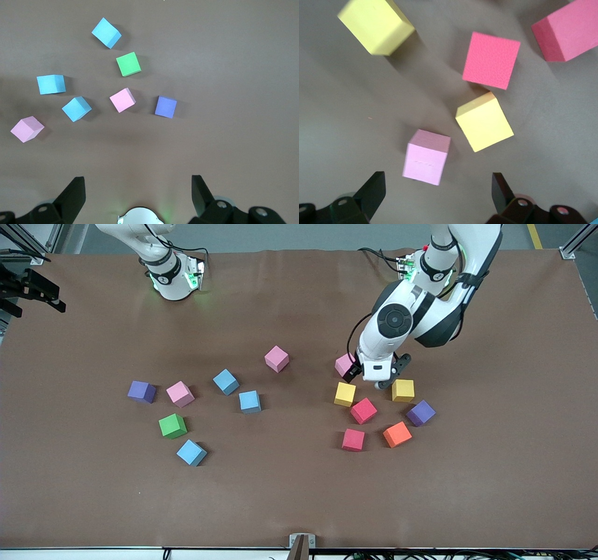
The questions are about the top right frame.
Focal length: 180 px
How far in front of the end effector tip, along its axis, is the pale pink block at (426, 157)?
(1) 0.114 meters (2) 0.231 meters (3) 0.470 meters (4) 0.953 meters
1
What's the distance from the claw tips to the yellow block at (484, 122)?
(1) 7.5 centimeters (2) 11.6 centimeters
2
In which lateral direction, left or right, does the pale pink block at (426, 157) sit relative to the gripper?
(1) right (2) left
2
